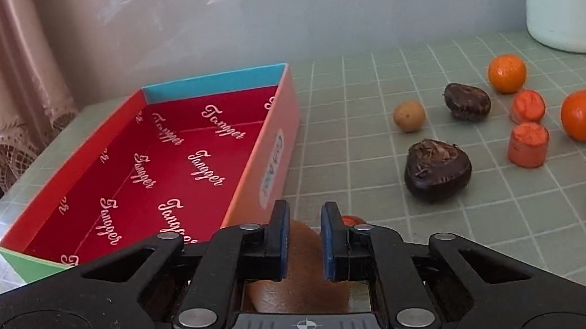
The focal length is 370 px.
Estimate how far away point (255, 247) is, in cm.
9.8
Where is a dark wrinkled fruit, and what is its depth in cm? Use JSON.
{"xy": [438, 169], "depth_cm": 22.9}
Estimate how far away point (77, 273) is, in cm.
6.9
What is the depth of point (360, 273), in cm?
9.5
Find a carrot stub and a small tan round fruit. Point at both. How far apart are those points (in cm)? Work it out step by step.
Carrot stub: at (529, 140), depth ≈ 23.4 cm
Small tan round fruit: at (407, 115), depth ≈ 30.1 cm
Difference across the image ≈ 7.9 cm
Depth difference = 30.1 - 23.4 = 6.7 cm
Distance = sqrt(difference across the image^2 + depth difference^2) = sqrt(7.9^2 + 6.7^2) = 10.4 cm
